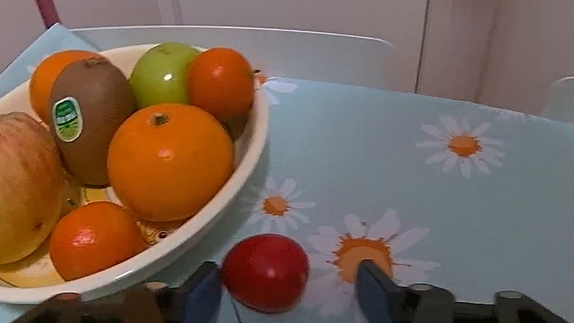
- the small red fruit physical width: 0.033 m
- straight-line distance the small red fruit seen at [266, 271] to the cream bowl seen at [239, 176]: 0.040 m
